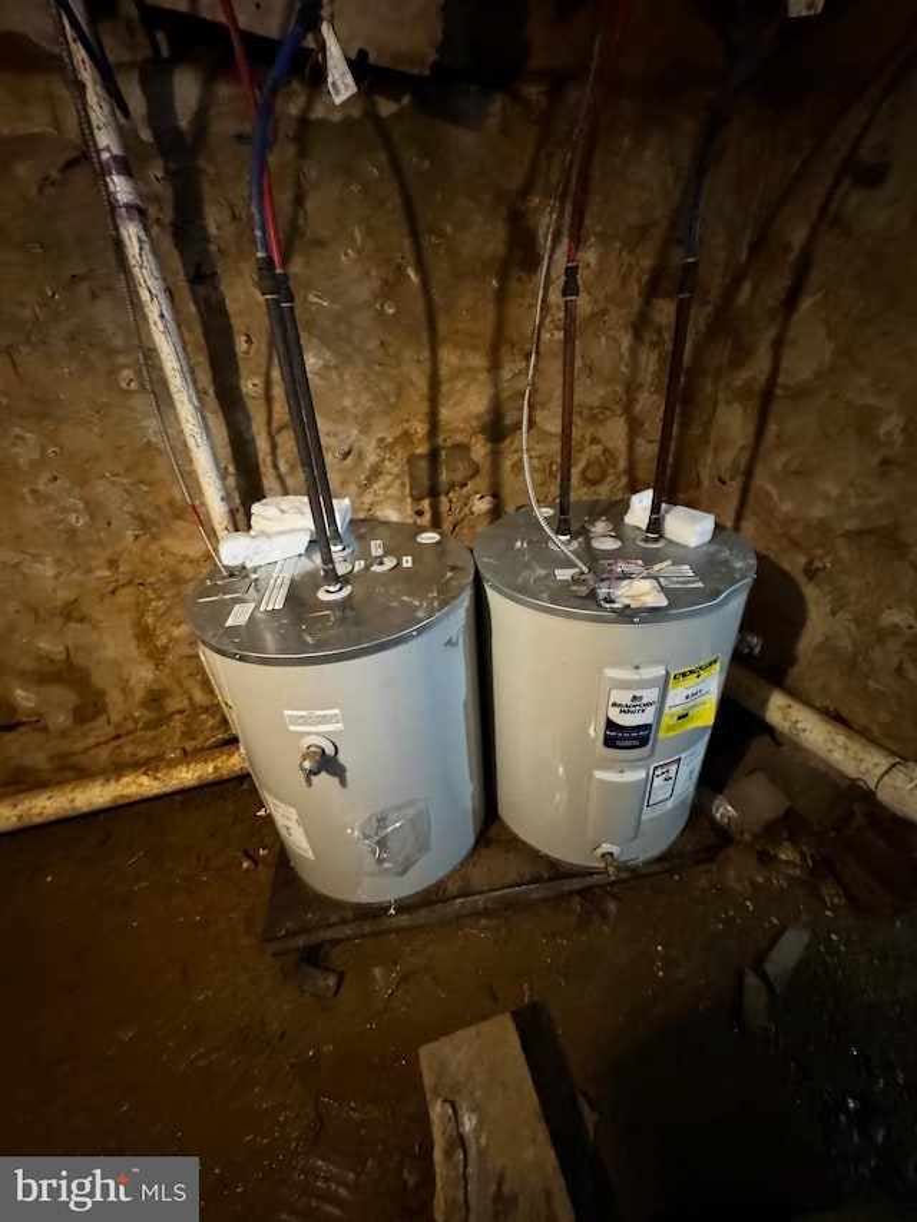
measured distance the black pipe near (295, 416) to the white tag on wire near (337, 68):
22.4 in
the yellow energy guide sticker near (691, 698) estimated length:
7.4 in
depth to the black pipe near (295, 416):
45.7 in
the black pipe near (295, 416) major axis length:
23.6 in
the white tag on wire near (337, 68) length estimate:
5.4 in
viewer distance to the yellow energy guide sticker near (691, 698):
50.3 in
